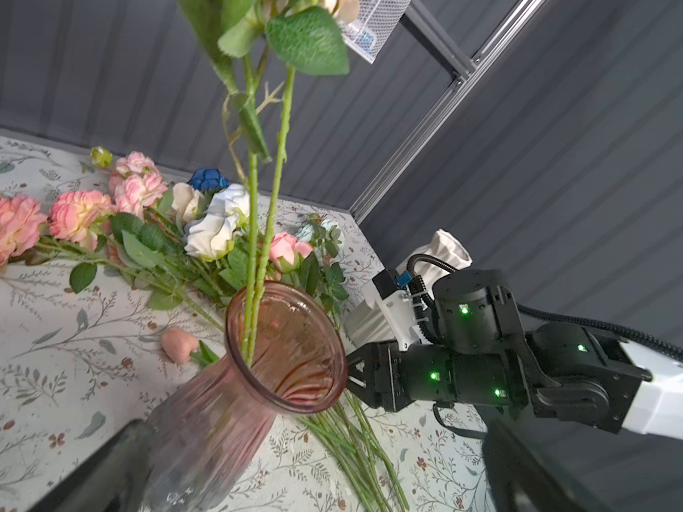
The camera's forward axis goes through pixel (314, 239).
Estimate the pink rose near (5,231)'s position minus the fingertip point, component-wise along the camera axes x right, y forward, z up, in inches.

(-12.1, 9.5, 2.5)

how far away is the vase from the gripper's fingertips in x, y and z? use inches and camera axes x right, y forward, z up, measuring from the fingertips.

(-3.0, 6.1, -2.9)

